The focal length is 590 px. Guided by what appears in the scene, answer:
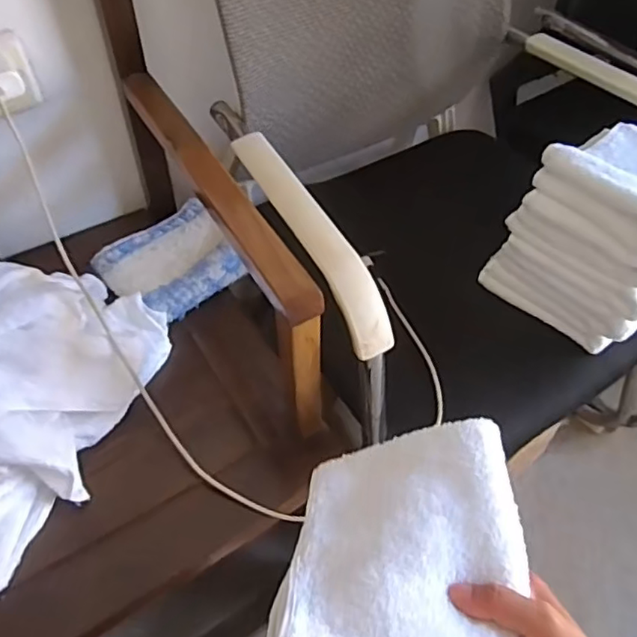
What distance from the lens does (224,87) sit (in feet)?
2.415

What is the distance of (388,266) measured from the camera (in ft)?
4.105

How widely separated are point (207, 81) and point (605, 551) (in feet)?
3.172

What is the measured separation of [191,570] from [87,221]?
0.462 m

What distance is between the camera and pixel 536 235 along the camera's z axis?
2.148 ft

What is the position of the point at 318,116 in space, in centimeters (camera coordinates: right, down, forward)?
(0.1, -27.6, 77.8)

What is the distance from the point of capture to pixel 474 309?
1.216 metres

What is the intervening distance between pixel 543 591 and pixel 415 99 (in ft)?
2.362

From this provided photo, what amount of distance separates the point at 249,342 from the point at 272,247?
276 mm

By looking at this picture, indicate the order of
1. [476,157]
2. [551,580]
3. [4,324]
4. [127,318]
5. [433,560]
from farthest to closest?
[476,157] → [551,580] → [127,318] → [4,324] → [433,560]

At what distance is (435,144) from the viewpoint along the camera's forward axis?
3.749ft

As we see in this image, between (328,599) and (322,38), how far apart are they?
60.1 centimetres

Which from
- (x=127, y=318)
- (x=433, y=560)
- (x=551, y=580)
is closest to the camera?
(x=433, y=560)

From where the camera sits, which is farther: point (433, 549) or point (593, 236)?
point (593, 236)

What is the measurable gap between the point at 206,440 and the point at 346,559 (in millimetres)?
272

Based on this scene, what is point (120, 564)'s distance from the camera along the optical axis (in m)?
0.564

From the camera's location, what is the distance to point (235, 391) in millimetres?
707

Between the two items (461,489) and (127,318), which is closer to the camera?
(461,489)

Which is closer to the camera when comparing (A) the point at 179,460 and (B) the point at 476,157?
(A) the point at 179,460

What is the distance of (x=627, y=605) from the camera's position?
3.173 ft

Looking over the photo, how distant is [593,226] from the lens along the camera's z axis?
0.601 metres

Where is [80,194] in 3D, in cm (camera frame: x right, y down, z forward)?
(-30.5, -16.4, 76.7)

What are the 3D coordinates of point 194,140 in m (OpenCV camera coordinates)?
(-0.124, -0.183, 0.593)
